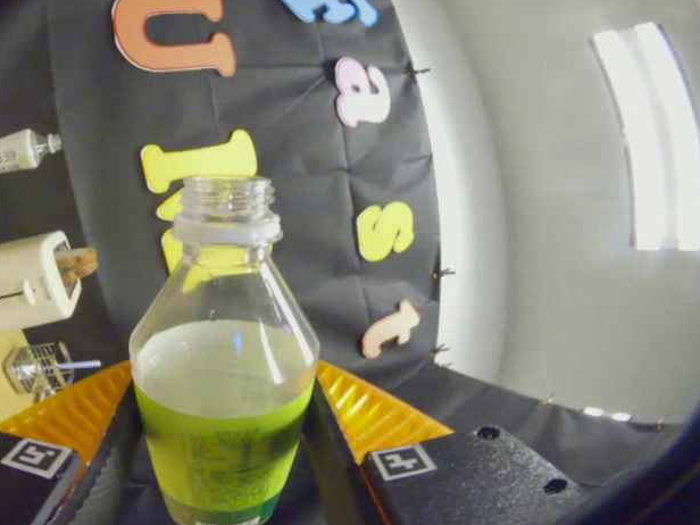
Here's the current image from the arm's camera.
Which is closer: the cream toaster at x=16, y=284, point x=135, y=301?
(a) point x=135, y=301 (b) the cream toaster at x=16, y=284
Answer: b
